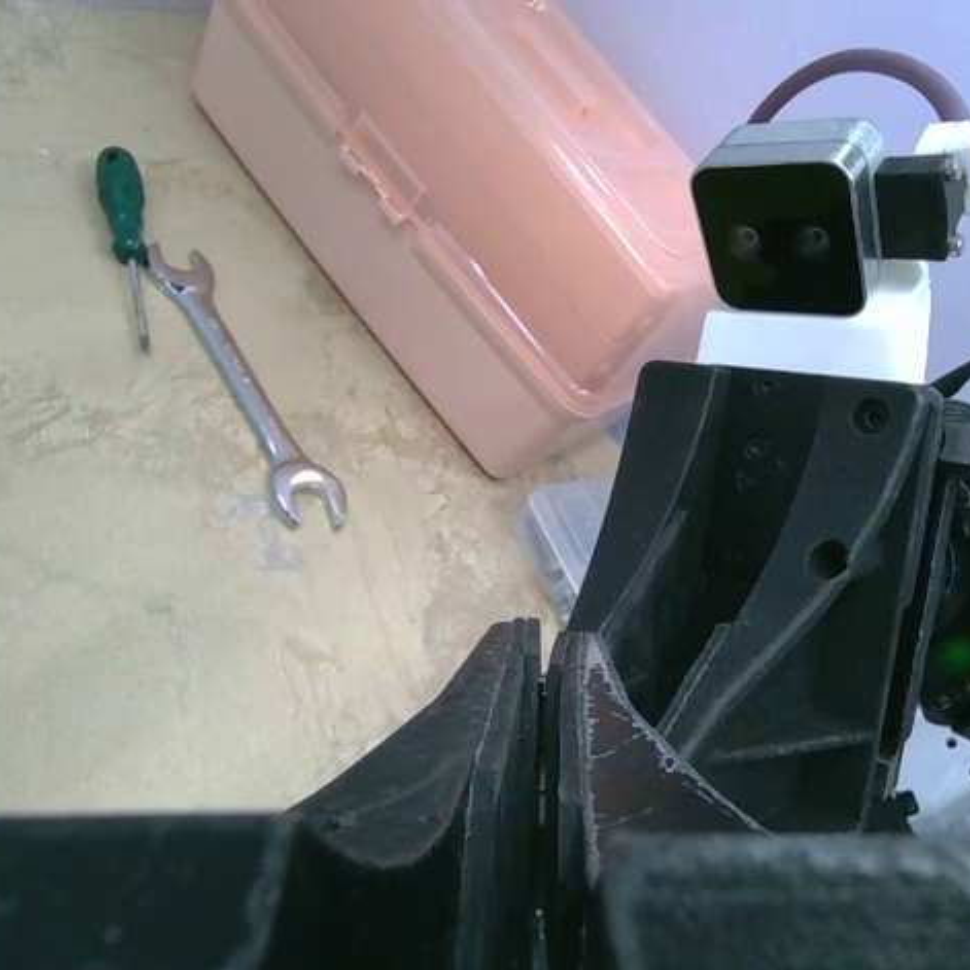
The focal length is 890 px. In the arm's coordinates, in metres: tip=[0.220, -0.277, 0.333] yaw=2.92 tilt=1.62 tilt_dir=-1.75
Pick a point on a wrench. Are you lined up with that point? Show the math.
Wrench: at (301, 474)
Where the gripper would land if lowered straight down: below the image
Error right in the image ≈ 0.005 m
Error up in the image ≈ 0.313 m
Image right, in the arm's axes = (cos(yaw), sin(yaw)) = (cos(2.92), sin(2.92)) = (-0.976, 0.220)
Image up, in the arm's axes = (-sin(yaw), cos(yaw)) = (-0.220, -0.976)
Move = error right × image right + error up × image up = 0.005 × (-0.976, 0.220) + 0.313 × (-0.220, -0.976) = (-0.074, -0.304) m
New position = tip + move = (0.220, -0.277) + (-0.074, -0.304) = (0.146, -0.581) m
Distance to move = √((-0.074)² + (-0.304)²) = 0.313 m
Lined up (within 0.02 m)? 0.313 ≥ 0.02, so no
